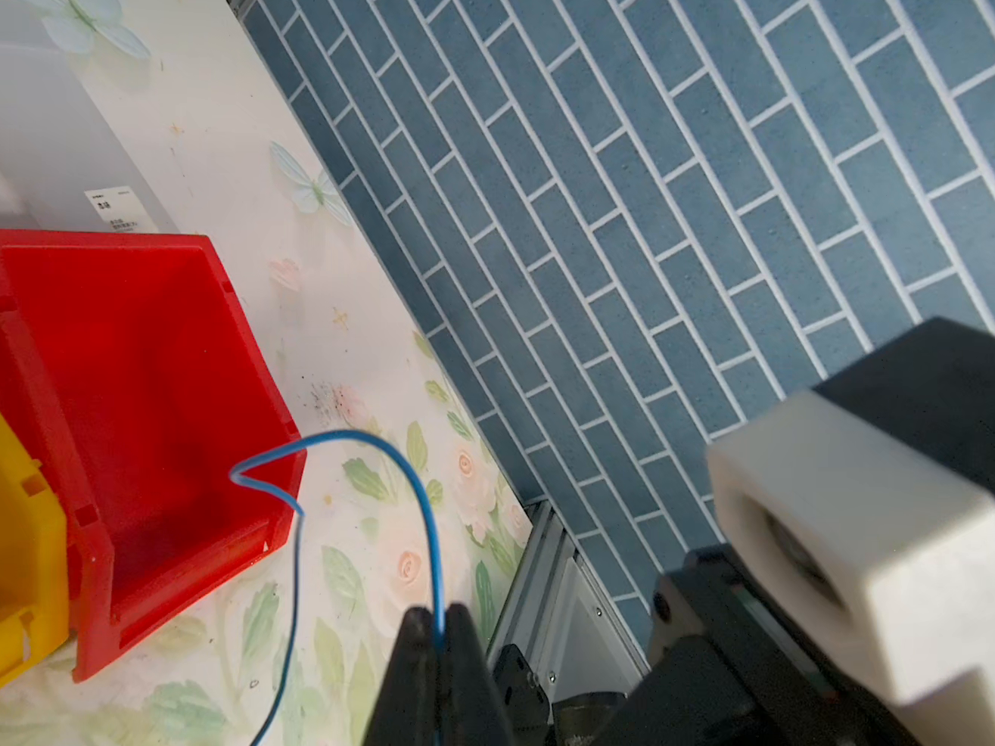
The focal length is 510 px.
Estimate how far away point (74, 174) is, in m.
0.33
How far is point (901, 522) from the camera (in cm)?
6.7
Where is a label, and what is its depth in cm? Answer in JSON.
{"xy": [117, 205], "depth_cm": 33.5}
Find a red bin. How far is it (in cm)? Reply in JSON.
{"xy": [102, 331], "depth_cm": 30.5}
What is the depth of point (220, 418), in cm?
30.5
